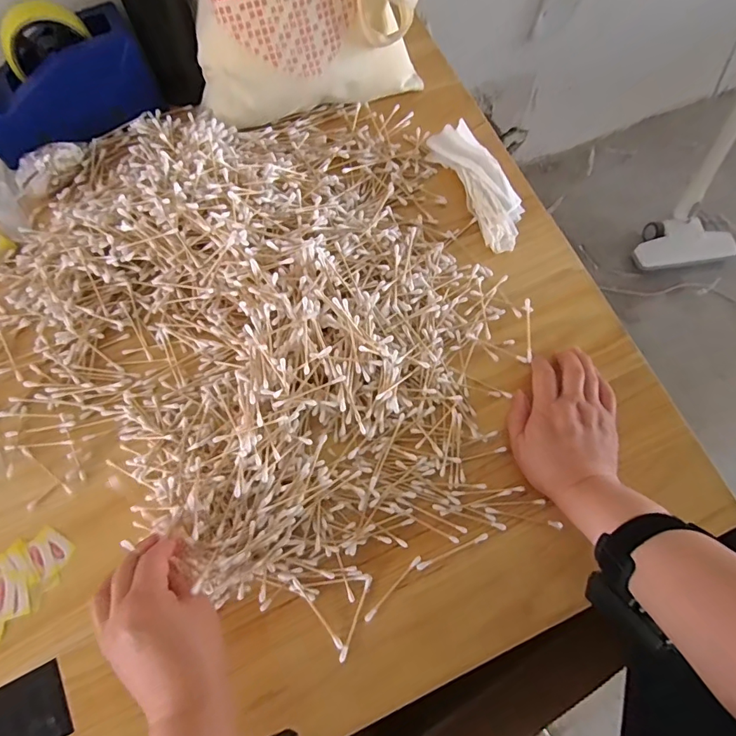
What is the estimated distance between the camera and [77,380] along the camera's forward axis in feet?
1.521

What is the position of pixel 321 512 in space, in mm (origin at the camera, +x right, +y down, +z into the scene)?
(-44, 137, 422)

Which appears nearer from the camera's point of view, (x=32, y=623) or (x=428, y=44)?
(x=32, y=623)

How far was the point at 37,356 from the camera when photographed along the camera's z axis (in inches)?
18.72

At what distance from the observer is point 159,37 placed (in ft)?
1.667

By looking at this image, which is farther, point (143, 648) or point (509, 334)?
point (509, 334)

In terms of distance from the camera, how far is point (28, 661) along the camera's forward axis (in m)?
0.393

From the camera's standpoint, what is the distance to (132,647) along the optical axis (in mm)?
314

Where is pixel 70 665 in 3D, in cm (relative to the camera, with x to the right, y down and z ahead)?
(-26.7, 26.7, 39.3)

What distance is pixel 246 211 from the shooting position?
1.533ft

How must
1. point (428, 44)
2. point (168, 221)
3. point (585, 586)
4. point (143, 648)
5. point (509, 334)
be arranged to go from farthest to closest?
1. point (428, 44)
2. point (509, 334)
3. point (168, 221)
4. point (585, 586)
5. point (143, 648)

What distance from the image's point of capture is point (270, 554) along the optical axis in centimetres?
40.0

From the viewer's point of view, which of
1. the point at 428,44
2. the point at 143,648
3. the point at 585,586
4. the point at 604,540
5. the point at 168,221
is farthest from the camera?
the point at 428,44

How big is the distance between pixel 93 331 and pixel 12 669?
1.056 ft

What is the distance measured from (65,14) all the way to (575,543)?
29.45 inches

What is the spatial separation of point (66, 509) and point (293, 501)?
22.9 cm

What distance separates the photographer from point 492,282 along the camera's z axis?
0.518 metres

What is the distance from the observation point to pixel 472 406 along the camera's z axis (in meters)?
0.469

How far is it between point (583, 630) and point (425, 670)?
0.715 ft

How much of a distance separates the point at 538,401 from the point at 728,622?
0.215 m

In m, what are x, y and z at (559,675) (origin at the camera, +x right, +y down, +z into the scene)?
(0.221, 0.355, 0.511)

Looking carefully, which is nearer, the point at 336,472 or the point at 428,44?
the point at 336,472

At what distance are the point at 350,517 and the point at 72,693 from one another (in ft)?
0.934
